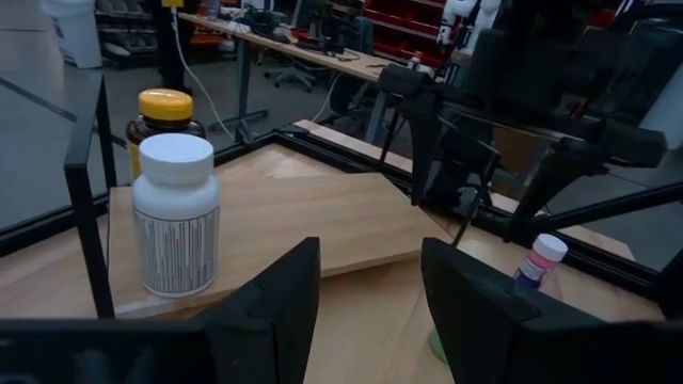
The real-world distance between the shelf at 310,213 and the point at 662,96 is approximately 5.97 m.
For the point at 413,198 versus the shelf at 310,213, closer to the camera is the point at 413,198.
The camera sees the point at 79,28 at a depth of 2.91 m.
For the point at 250,348 versus the point at 662,96, the deeper object is the point at 662,96.
